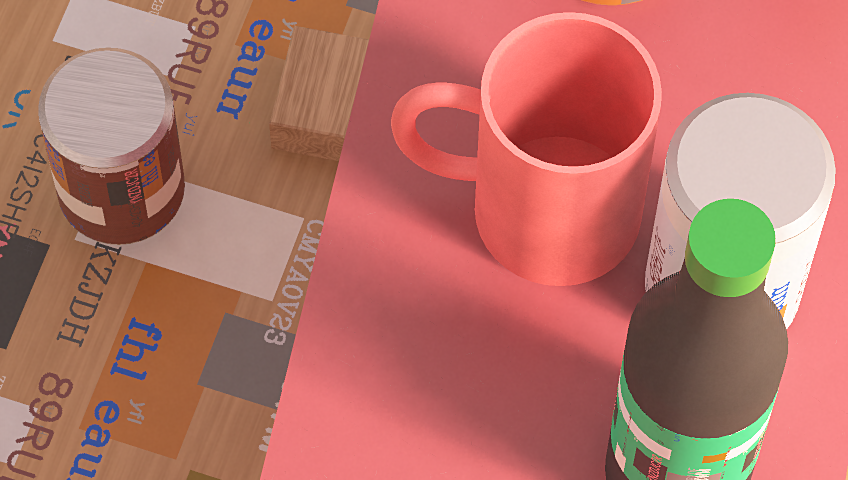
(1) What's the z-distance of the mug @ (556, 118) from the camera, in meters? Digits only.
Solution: 1.32
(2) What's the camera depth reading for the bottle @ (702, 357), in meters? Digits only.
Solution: 1.11
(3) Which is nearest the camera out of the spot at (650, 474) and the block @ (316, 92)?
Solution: spot at (650, 474)
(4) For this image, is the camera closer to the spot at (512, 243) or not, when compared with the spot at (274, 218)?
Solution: yes
